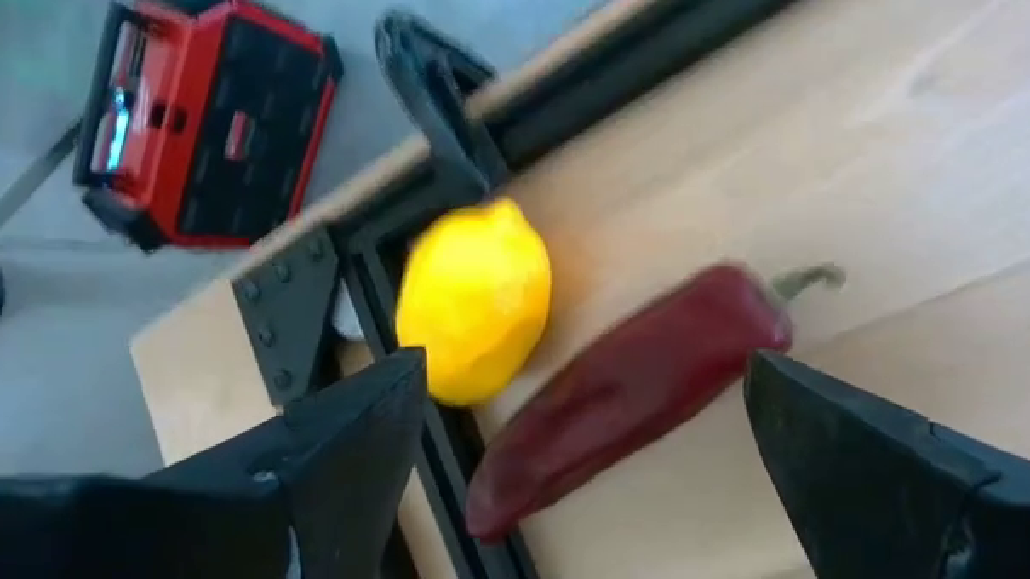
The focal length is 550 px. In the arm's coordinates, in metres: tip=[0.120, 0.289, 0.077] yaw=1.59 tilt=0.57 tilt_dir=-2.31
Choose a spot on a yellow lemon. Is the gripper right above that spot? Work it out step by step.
Yellow lemon: pixel (475, 302)
Spot straight below the gripper: (652, 349)
Gap right in the image ~ -0.050 m
Gap up in the image ~ 0.013 m
Image right, in the arm's axes = (cos(yaw), sin(yaw)) = (cos(1.59), sin(1.59)) = (-0.019, 1.000)
Image up, in the arm's axes = (-sin(yaw), cos(yaw)) = (-1.000, -0.019)
Move = gap right * image right + gap up * image up = -0.050 * (-0.019, 1.000) + 0.013 * (-1.000, -0.019) = (-0.012, -0.050) m
Target = tip + move = (0.120, 0.289) + (-0.012, -0.050) = (0.108, 0.239) m
Distance to move = sqrt((-0.012)**2 + (-0.050)**2) = 0.051 m
Lined up (within 0.02 m)? 0.051 >= 0.02, so no
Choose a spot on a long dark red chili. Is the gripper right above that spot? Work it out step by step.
Long dark red chili: pixel (629, 392)
Spot straight below the gripper: (652, 349)
Gap right in the image ~ -0.006 m
Gap up in the image ~ -0.013 m
Image right, in the arm's axes = (cos(yaw), sin(yaw)) = (cos(1.59), sin(1.59)) = (-0.019, 1.000)
Image up, in the arm's axes = (-sin(yaw), cos(yaw)) = (-1.000, -0.019)
Move = gap right * image right + gap up * image up = -0.006 * (-0.019, 1.000) + (-0.013) * (-1.000, -0.019) = (0.013, -0.006) m
Target = tip + move = (0.120, 0.289) + (0.013, -0.006) = (0.133, 0.283) m
Distance to move = sqrt(0.013**2 + (-0.006)**2) = 0.014 m
Lined up (within 0.02 m)? 0.014 < 0.02, so yes
